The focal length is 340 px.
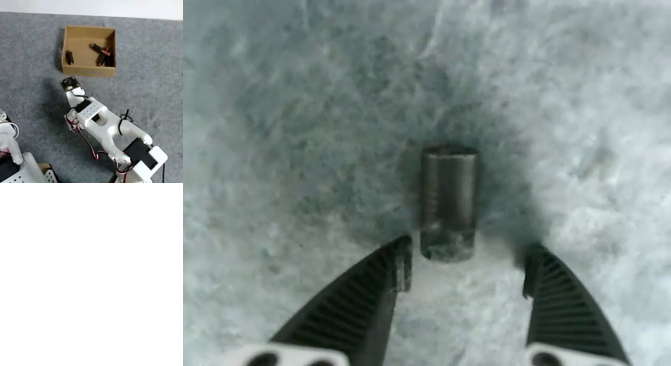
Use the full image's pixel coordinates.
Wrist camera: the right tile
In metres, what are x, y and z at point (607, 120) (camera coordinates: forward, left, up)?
(0.106, -0.053, 0.019)

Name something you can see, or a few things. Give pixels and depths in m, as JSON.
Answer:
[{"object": "dark sleeve", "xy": [448, 200], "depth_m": 0.104}]

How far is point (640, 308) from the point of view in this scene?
0.393ft

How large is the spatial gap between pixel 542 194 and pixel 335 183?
0.069 metres

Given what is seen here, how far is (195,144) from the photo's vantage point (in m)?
0.117

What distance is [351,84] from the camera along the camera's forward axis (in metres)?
0.109

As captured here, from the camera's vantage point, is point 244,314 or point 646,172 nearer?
point 646,172

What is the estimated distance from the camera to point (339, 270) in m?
0.125

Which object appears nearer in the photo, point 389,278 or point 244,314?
point 389,278

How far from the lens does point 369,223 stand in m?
0.120

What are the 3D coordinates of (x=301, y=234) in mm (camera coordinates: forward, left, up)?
(123, 48, -18)

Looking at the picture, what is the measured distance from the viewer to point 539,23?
10.0 cm

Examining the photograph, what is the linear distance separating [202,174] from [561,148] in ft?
0.397

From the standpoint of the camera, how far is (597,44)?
0.101m

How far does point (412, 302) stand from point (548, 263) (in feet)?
0.167

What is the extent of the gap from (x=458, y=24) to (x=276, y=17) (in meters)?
0.055

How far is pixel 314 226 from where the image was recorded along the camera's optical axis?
12.2 centimetres
